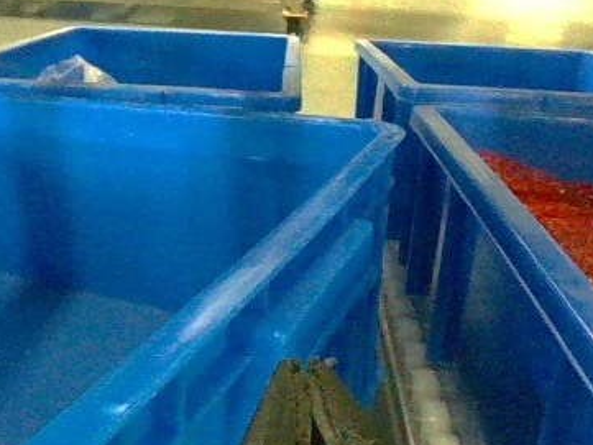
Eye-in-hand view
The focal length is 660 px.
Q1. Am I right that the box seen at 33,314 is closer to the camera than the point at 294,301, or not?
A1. no

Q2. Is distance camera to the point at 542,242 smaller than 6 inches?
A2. no

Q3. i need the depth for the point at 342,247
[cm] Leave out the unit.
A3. 27.8

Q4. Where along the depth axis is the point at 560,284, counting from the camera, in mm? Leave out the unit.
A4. 248

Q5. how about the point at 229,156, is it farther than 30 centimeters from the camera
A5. yes

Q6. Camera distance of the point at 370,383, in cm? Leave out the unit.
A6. 38.9

